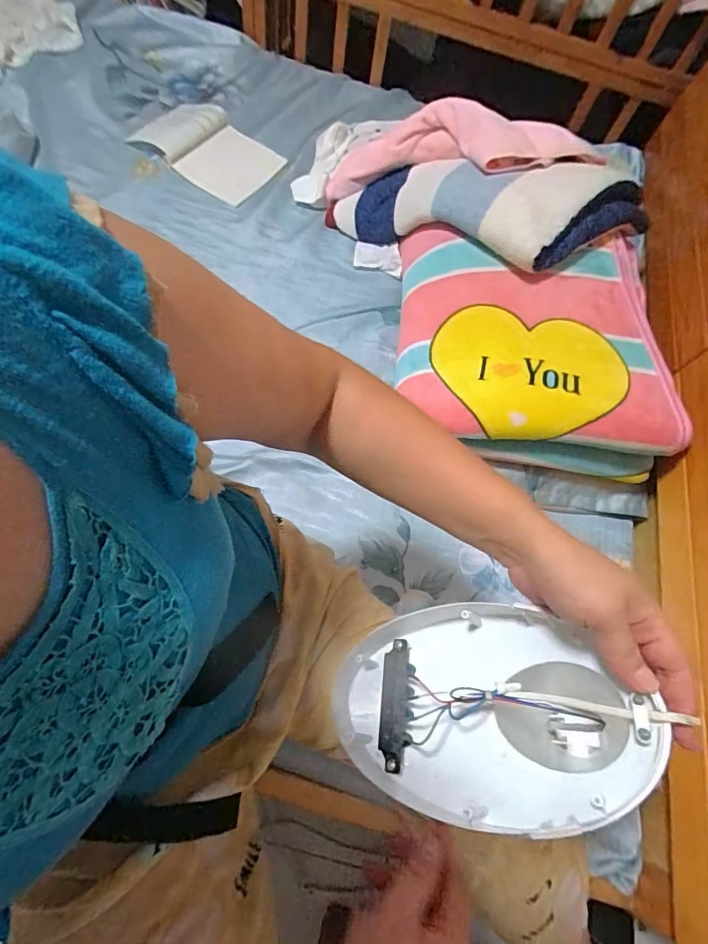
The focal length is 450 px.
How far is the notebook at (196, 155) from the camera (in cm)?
98.6
